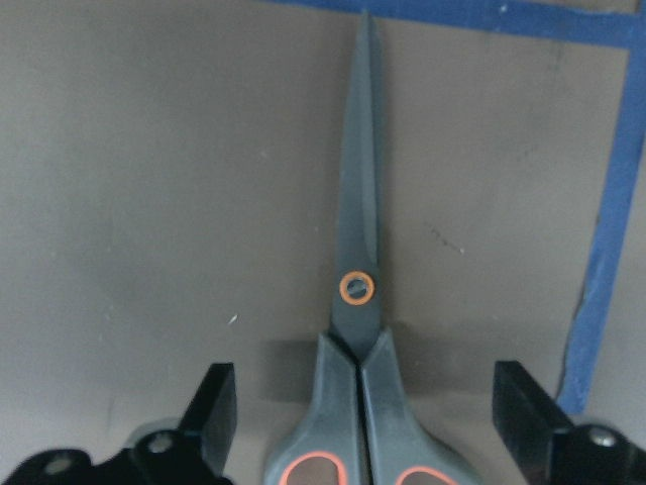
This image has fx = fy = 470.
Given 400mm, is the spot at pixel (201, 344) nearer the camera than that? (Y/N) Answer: Y
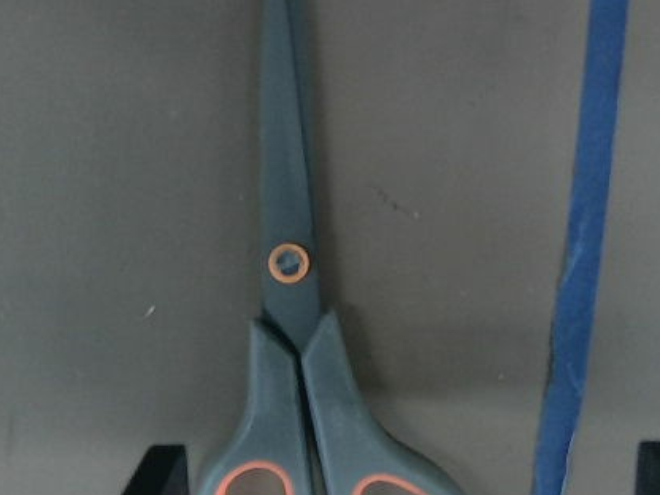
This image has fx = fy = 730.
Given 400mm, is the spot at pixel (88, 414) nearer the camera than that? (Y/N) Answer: Y
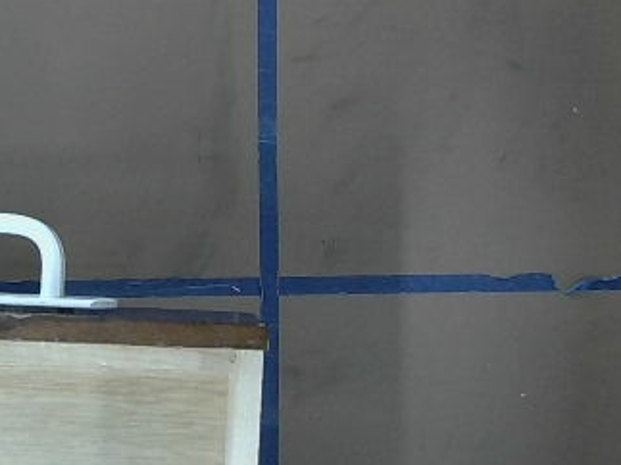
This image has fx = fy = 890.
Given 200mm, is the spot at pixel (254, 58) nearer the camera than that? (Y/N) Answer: N
